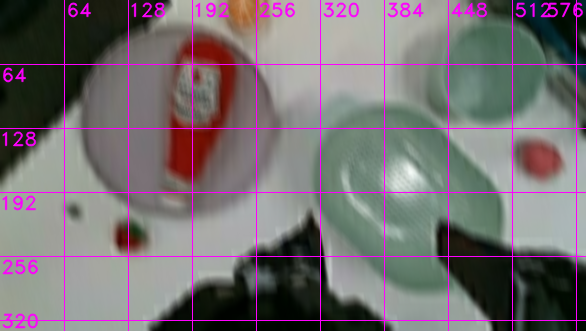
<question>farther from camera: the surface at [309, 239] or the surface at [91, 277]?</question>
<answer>The surface at [91, 277].</answer>
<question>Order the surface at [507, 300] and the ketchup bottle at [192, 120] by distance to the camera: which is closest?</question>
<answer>The surface at [507, 300].</answer>
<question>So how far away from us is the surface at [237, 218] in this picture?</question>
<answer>58 centimeters.</answer>
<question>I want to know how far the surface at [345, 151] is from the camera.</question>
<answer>56 centimeters.</answer>
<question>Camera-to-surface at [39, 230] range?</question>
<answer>58 centimeters.</answer>
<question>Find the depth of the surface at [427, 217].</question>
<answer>56 centimeters.</answer>
